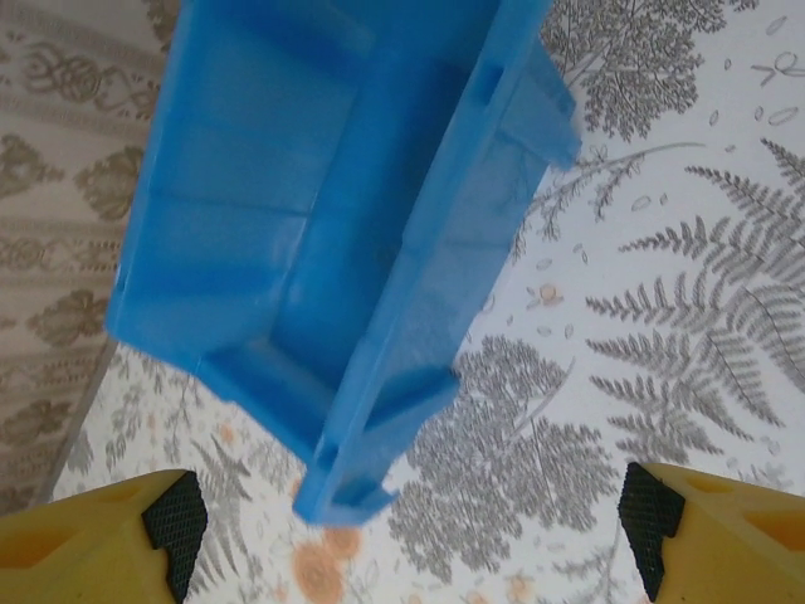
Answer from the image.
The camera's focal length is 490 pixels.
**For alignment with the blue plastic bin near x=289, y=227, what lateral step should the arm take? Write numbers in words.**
Left by seven centimetres.

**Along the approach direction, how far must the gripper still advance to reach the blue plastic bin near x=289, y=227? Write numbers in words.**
Twenty-three centimetres.

